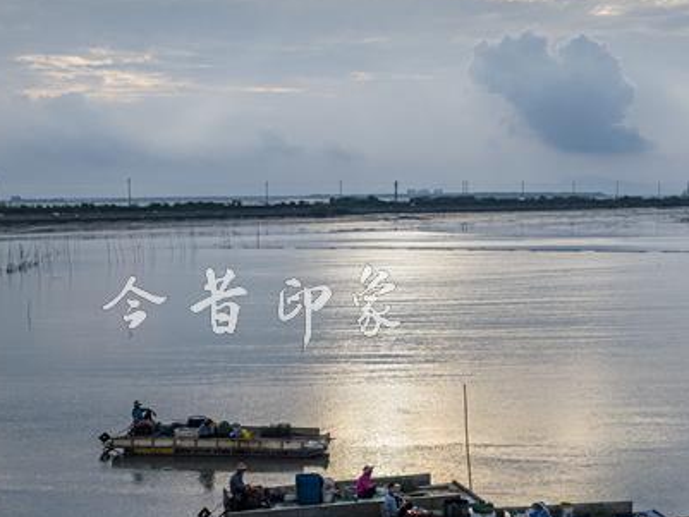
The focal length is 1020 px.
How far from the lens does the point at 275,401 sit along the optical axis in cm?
2903

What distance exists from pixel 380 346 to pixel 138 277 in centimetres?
3209

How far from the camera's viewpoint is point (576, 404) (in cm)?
2796

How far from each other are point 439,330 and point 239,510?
22.9 metres

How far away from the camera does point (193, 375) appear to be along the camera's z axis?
32.9 m

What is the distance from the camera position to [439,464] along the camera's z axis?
2273cm

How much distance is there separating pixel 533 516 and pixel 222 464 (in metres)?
8.61

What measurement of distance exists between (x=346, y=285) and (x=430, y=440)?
3522 cm

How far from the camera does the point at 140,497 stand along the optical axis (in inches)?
830

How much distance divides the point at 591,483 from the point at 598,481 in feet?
0.81

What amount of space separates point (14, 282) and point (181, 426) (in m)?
39.7

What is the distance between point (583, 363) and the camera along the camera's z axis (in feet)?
110

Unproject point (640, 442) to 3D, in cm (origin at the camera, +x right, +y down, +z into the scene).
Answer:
(687, 433, 2442)

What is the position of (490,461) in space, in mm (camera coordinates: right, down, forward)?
(3219, 4517, 22861)

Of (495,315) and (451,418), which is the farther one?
(495,315)

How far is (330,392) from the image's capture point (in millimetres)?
30230

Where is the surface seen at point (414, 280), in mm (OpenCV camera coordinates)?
(4160, 1399, 61901)

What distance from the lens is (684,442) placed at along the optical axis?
24.5 metres

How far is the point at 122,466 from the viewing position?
23.2 m
